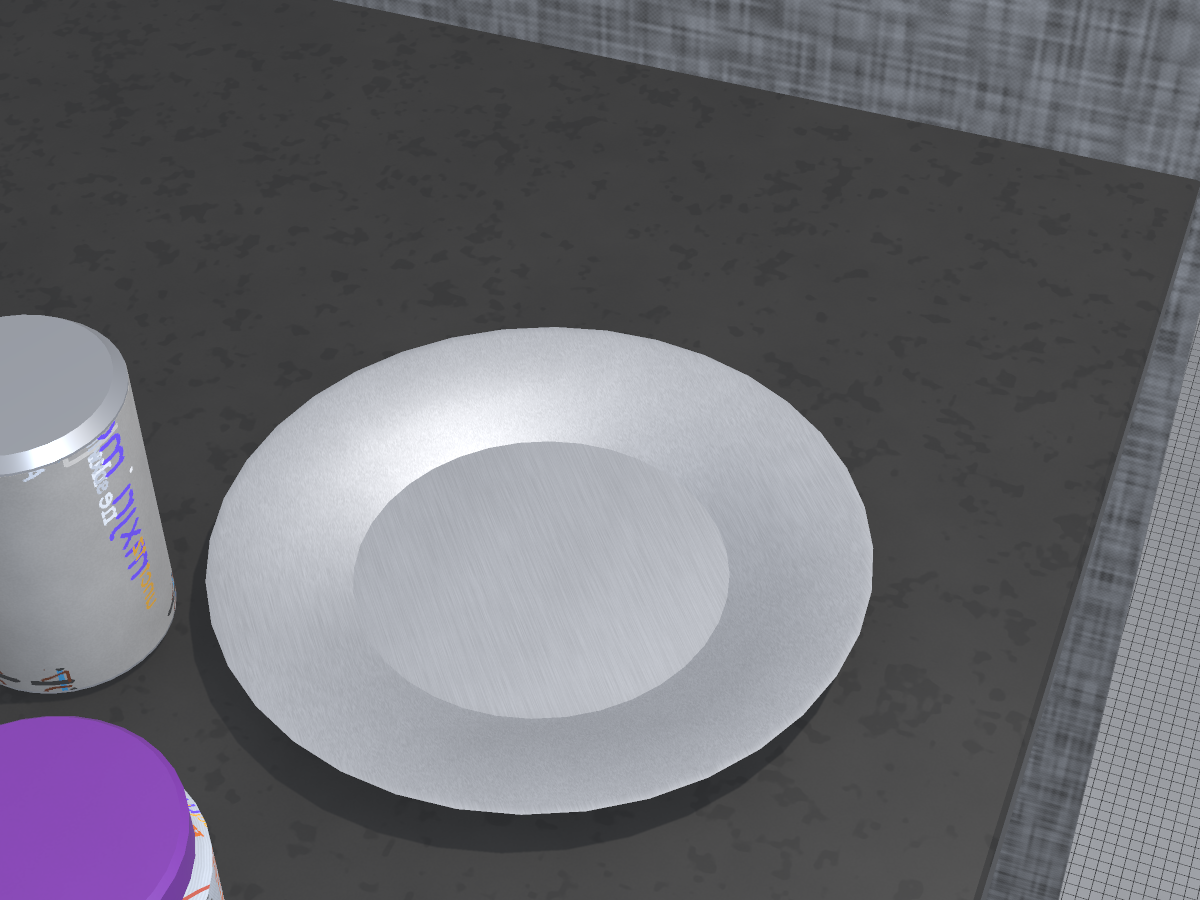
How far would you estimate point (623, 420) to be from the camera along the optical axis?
79.8 centimetres

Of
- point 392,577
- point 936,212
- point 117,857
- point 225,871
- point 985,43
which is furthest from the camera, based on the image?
point 985,43

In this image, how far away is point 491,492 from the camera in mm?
777

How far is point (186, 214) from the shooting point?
2.969 ft

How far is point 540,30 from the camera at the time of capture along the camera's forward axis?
1.061 metres

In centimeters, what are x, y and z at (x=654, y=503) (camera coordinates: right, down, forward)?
(2.0, 1.9, 77.2)

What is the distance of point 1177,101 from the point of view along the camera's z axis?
0.956m

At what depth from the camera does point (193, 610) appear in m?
0.743

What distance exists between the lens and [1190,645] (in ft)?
5.451

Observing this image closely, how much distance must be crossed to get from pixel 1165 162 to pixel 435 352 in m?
0.375

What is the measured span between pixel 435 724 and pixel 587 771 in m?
0.055

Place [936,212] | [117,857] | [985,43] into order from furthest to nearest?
[985,43] → [936,212] → [117,857]

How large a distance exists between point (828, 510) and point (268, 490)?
19.9 centimetres

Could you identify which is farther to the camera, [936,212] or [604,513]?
[936,212]

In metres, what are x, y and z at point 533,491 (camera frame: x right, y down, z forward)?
(-0.024, 0.015, 0.777)

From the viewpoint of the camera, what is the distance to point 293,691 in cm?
69.6

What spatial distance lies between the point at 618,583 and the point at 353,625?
0.305 feet

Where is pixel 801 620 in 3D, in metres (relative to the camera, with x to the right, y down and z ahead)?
(0.068, 0.057, 0.718)

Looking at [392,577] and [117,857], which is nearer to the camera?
[117,857]

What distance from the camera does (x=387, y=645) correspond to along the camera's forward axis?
0.725 metres

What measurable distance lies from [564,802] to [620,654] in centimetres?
7.5

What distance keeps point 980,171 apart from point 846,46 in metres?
0.117

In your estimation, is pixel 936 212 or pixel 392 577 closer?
pixel 392 577
